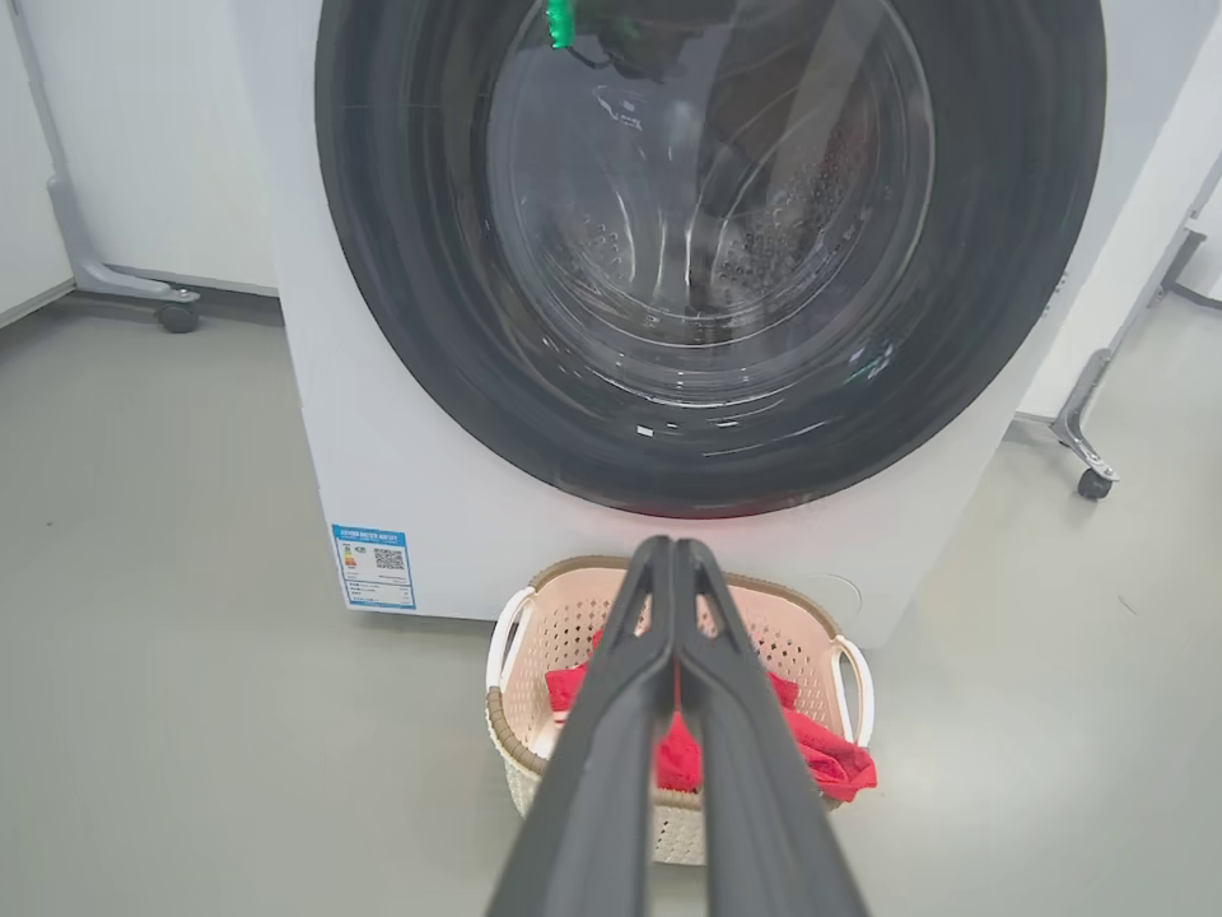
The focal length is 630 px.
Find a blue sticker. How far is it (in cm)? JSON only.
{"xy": [373, 552], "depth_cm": 55.6}
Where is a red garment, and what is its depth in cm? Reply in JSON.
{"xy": [836, 762], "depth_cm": 39.7}
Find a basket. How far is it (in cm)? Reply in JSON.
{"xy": [554, 615], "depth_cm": 52.8}
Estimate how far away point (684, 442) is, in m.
0.46
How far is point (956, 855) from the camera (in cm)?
51.8
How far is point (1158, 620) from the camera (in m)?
0.84
